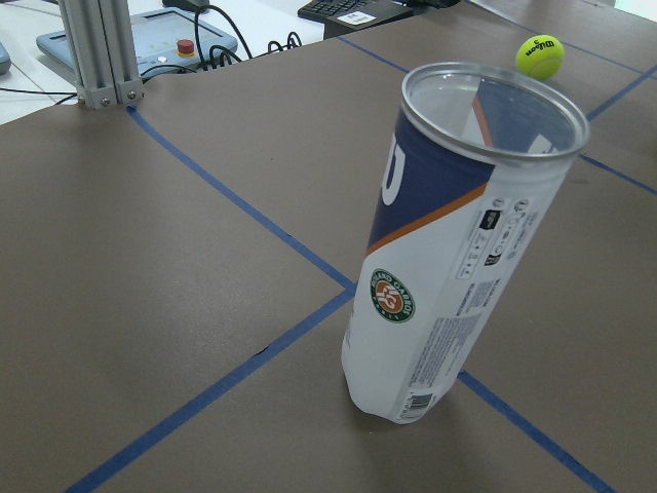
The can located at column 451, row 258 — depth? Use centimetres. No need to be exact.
Approximately 20 cm.
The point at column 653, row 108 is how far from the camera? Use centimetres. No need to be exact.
Somewhere near 74 cm.
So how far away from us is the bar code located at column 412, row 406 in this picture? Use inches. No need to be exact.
11 in, roughly.
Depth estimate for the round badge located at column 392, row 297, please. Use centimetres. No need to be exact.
Somewhere near 23 cm.
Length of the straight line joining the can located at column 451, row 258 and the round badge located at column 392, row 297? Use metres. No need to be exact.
About 0.04 m, straight-line.
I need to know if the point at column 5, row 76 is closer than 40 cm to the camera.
No
